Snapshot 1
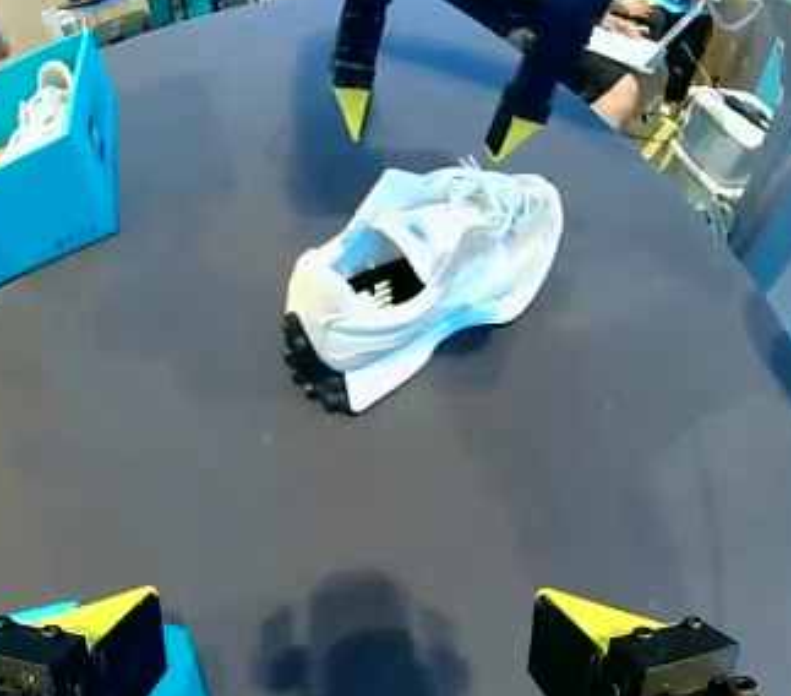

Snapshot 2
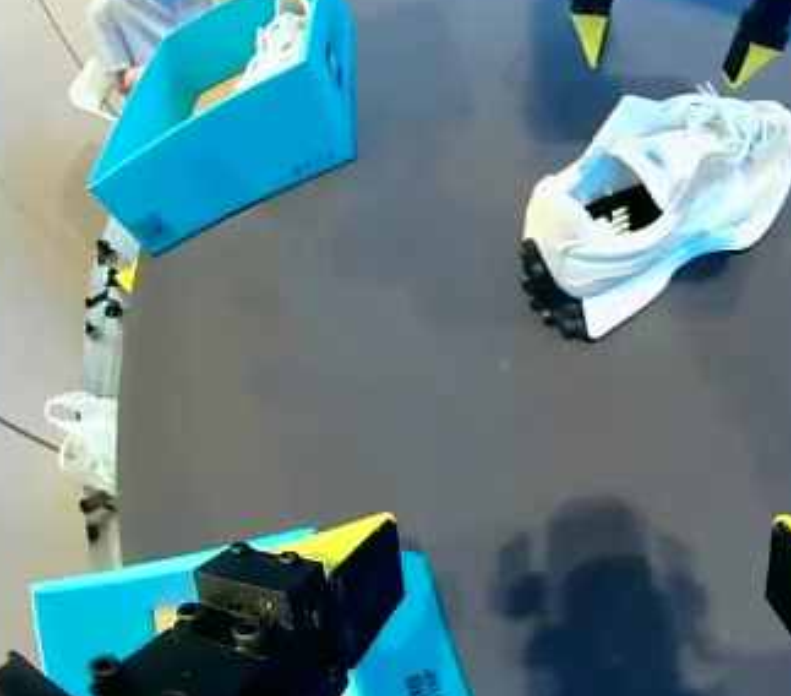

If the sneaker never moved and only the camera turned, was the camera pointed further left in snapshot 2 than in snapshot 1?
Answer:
Yes
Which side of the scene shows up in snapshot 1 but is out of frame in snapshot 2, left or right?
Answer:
Right
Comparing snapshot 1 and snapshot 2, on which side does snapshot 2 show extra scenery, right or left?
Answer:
Left
